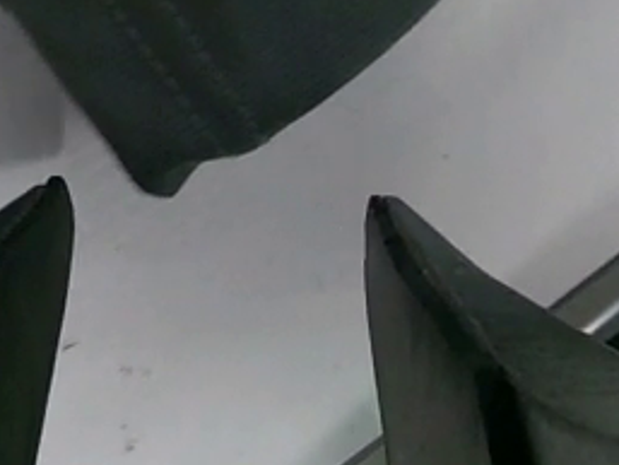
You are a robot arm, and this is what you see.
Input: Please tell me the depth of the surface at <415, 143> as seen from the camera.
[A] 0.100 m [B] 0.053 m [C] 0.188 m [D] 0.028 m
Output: [C]
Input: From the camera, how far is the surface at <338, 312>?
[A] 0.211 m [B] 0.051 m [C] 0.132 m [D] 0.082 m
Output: [A]
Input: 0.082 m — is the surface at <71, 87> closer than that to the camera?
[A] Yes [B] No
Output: [B]
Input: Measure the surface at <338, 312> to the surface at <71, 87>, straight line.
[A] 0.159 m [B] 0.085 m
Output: [B]
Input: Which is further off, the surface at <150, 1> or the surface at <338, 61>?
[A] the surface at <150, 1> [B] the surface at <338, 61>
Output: [B]
